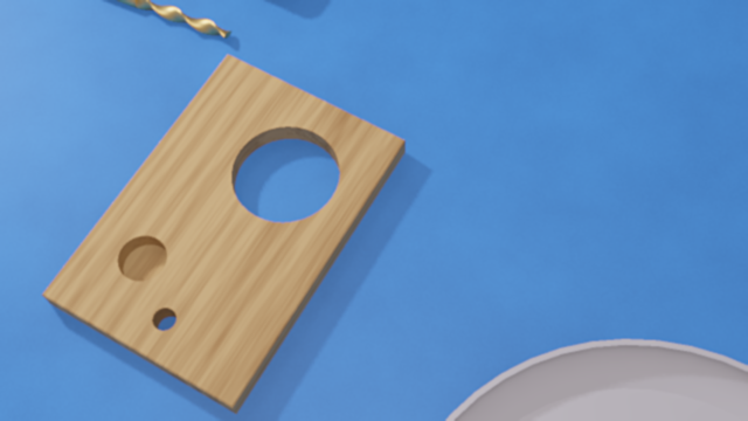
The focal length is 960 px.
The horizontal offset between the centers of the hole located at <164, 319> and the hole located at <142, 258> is 1.0 inches.
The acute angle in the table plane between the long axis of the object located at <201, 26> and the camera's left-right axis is 25 deg.
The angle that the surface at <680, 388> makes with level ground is 16 deg.
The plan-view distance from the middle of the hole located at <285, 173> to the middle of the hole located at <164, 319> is 2.7 inches.
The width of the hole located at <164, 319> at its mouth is 0.3 inches.
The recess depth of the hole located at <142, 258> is 0.3 inches.
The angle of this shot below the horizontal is 64 deg.
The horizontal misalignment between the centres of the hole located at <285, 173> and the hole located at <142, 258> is 2.4 inches.
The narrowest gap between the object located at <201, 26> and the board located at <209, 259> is 0.5 inches.
